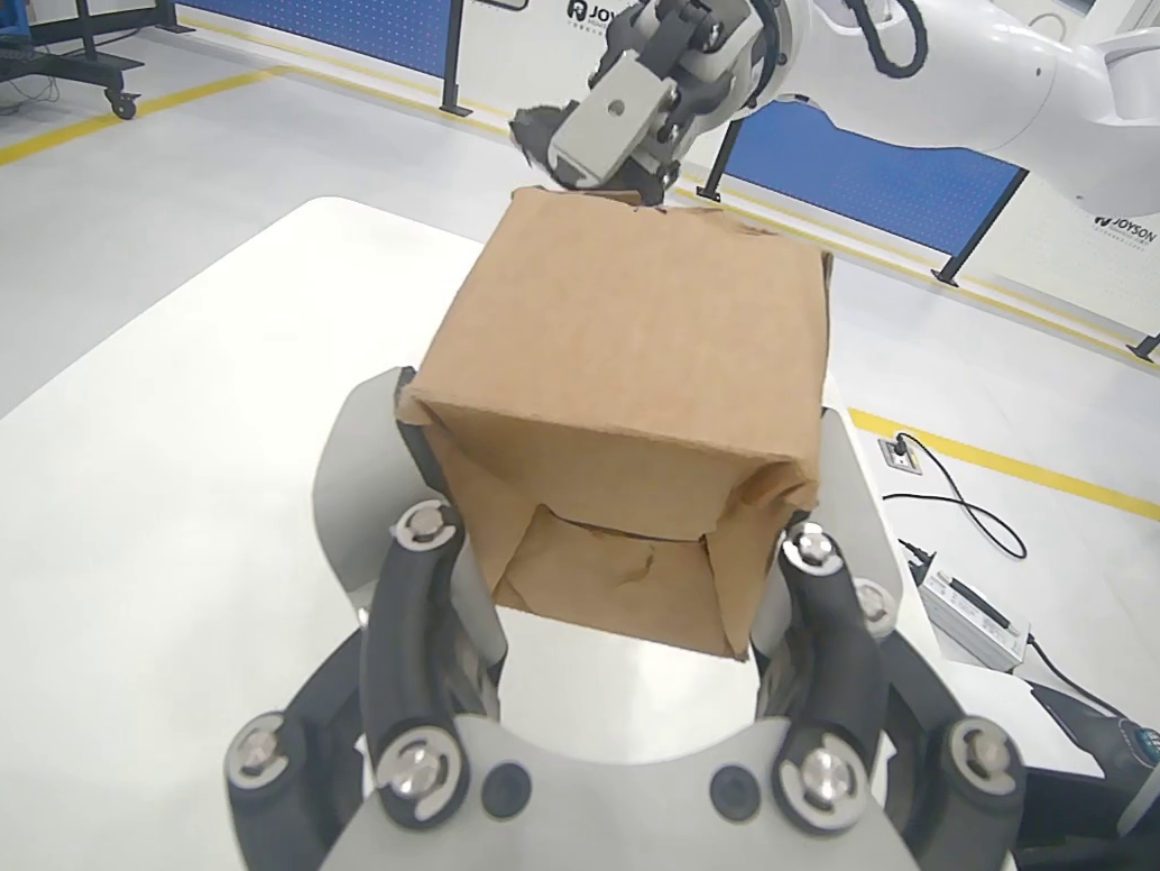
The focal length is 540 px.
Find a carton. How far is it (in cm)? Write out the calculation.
Location: (634, 351)
Edges: (419, 367), (818, 456)
Size in the image = sqrt((818 - 419)^2 + (456 - 367)^2) = 409 px
Real size: about 7.1 cm
Depth = focal length * real size / size in the image = 540 * 7.1 / 409 = 9.4 cm
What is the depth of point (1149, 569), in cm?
159.4
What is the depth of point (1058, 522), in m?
1.647
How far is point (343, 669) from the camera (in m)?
0.083
